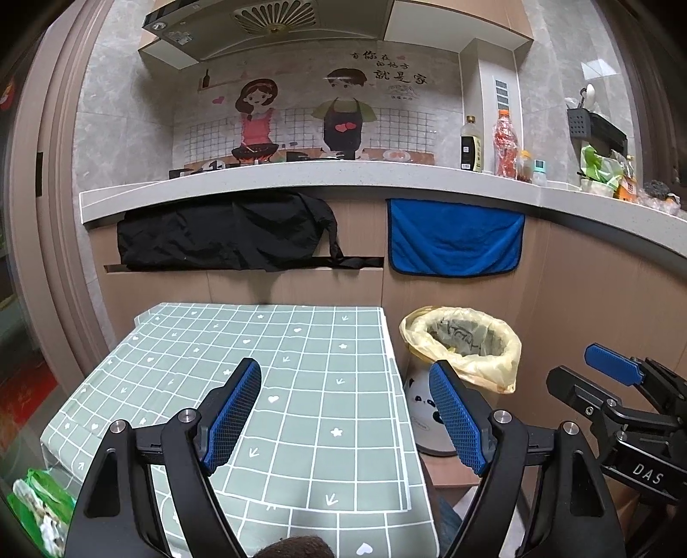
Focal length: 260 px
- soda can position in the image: No soda can visible.
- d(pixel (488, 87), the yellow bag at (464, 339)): 0.974 m.
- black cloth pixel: (223, 232)
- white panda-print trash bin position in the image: (423, 412)
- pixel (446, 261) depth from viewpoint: 0.583 m.
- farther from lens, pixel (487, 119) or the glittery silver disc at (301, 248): Glittery silver disc not visible.
